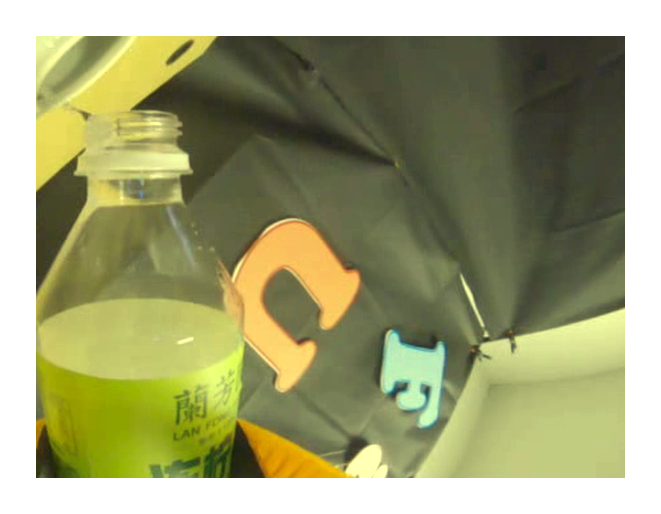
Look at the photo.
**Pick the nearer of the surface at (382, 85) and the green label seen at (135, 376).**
The green label seen at (135, 376)

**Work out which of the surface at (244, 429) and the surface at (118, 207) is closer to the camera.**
The surface at (118, 207)

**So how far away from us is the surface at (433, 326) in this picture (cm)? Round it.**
About 137 centimetres

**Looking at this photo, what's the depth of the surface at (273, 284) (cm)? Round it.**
About 86 centimetres

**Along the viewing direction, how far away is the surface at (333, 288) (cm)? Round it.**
About 100 centimetres

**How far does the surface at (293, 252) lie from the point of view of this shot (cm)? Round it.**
About 91 centimetres

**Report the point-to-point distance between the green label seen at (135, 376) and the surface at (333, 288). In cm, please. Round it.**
About 91 centimetres

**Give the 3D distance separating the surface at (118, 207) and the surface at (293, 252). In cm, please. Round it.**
About 81 centimetres

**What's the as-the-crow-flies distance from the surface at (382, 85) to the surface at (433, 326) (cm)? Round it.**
About 84 centimetres

